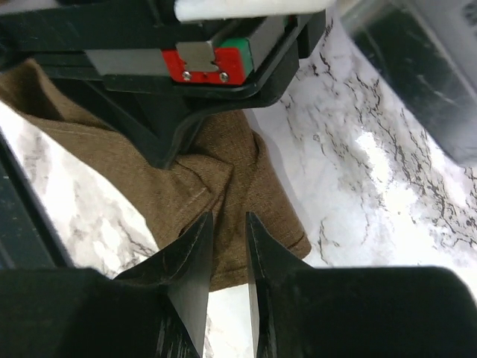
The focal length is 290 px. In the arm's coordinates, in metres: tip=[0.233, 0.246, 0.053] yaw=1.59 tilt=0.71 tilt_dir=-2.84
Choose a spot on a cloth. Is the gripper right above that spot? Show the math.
Cloth: pixel (226, 178)
Where the gripper would land: (240, 205)
Gap right in the image: about -0.008 m
Gap up in the image: about 0.016 m
Image right, in the arm's axes = (cos(yaw), sin(yaw)) = (cos(1.59), sin(1.59)) = (-0.019, 1.000)
Image up, in the arm's axes = (-sin(yaw), cos(yaw)) = (-1.000, -0.019)
Move = gap right * image right + gap up * image up = -0.008 * (-0.019, 1.000) + 0.016 * (-1.000, -0.019) = (-0.016, -0.008) m
Target = tip + move = (0.233, 0.246) + (-0.016, -0.008) = (0.217, 0.238) m
Length of the move = sqrt((-0.016)^2 + (-0.008)^2) = 0.018 m
Lined up (within 0.02 m)? 0.018 < 0.02, so yes
